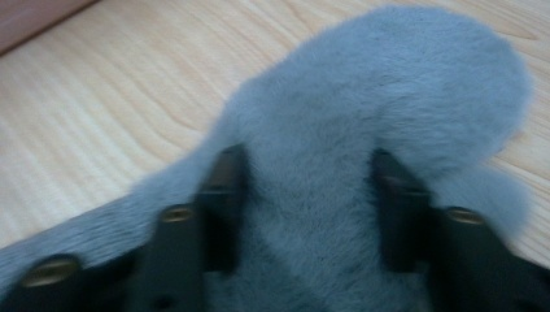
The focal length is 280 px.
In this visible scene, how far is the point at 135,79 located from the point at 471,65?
6.18 inches

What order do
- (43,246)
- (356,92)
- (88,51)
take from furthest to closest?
1. (88,51)
2. (356,92)
3. (43,246)

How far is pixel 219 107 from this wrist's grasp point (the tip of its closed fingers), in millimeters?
50

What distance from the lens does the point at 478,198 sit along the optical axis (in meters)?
0.088

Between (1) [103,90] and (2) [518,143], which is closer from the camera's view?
(2) [518,143]

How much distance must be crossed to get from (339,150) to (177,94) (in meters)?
0.086

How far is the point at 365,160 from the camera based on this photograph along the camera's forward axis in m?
0.096

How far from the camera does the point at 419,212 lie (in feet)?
0.230

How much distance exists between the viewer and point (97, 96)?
14.0 cm

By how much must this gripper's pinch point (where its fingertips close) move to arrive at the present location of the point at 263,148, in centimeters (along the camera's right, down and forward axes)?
(-1.3, -0.9, -1.3)

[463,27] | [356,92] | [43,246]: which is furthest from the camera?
[463,27]

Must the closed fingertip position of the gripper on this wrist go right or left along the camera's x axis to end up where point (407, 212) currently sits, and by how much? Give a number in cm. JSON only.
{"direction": "right", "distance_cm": 2.4}

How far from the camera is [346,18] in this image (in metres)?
0.160

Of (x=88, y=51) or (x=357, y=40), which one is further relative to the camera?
(x=88, y=51)

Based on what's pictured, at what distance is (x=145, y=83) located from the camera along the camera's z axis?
0.468 ft

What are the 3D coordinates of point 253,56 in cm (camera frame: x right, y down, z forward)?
(-1.1, -5.2, 14.9)

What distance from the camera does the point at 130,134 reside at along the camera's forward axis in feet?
0.424

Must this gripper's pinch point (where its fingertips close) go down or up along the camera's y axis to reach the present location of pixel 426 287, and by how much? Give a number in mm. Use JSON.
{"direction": "down", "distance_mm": 27}

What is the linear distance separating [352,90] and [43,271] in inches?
4.20

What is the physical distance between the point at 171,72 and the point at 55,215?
0.271 ft

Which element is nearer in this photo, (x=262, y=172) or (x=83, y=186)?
(x=262, y=172)

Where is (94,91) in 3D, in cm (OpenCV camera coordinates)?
(-9.1, -3.2, 14.2)

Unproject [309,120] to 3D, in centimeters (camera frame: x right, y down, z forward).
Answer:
(1.3, -1.3, 10.5)

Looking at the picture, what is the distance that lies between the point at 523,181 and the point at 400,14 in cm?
9.4

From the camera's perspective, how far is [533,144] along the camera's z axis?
0.389 ft

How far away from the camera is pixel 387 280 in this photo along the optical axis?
0.079 m
